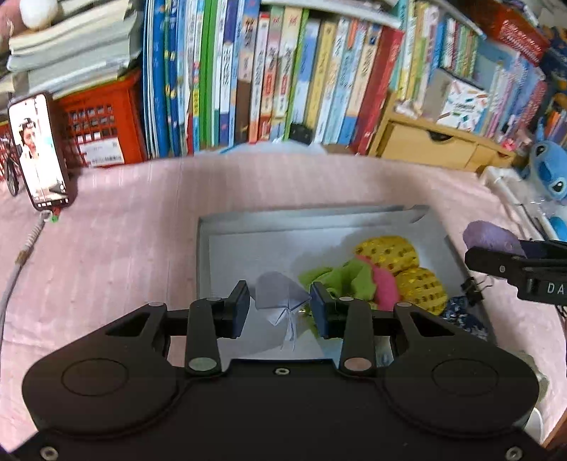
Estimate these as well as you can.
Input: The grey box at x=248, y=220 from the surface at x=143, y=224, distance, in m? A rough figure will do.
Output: That's roughly 0.12 m.
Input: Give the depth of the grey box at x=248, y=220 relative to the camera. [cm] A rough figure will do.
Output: Its depth is about 28 cm.
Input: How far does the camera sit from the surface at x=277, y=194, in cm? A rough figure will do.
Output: Roughly 34 cm from the viewpoint.
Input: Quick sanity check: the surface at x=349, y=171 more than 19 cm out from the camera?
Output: yes
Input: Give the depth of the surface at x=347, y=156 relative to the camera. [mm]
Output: The depth is 422 mm.
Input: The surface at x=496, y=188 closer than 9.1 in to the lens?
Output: no
